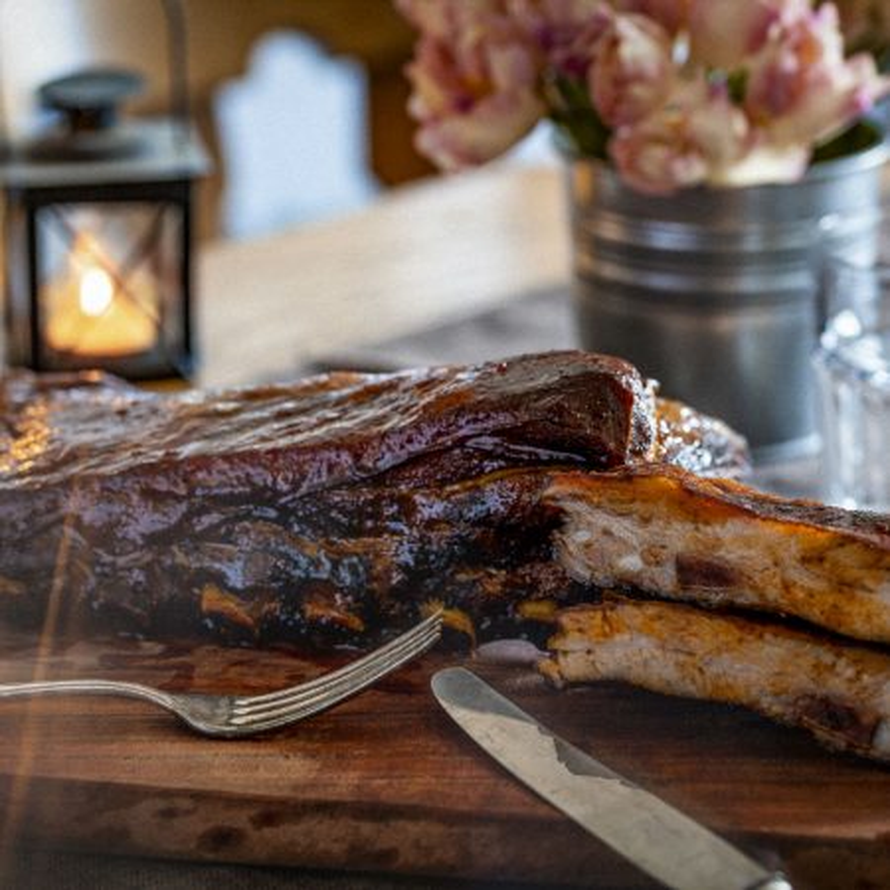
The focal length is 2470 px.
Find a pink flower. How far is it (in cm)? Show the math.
Location: (683, 141)
Edges: (618, 169), (742, 115)
Size in pixels = sqrt((742 - 618)^2 + (169 - 115)^2) = 135 px
True size: about 5.8 cm
Distance from the camera = focal length * true size / size in pixels = 2470 * 5.8 / 135 = 106.1 cm
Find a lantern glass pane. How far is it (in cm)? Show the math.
Location: (109, 285)
Edges: (103, 202), (115, 370)
Size in pixels = sqrt((115 - 103)^2 + (370 - 202)^2) = 168 px
True size: about 8.3 cm
Distance from the camera = focal length * true size / size in pixels = 2470 * 8.3 / 168 = 122.0 cm
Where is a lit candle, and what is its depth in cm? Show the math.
Location: (99, 313)
Edges: (48, 301), (155, 325)
Size in pixels = sqrt((155 - 48)^2 + (325 - 301)^2) = 110 px
True size: about 5.4 cm
Distance from the camera = focal length * true size / size in pixels = 2470 * 5.4 / 110 = 121.3 cm
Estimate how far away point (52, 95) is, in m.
1.183
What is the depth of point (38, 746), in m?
0.880
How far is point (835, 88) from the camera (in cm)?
104.8
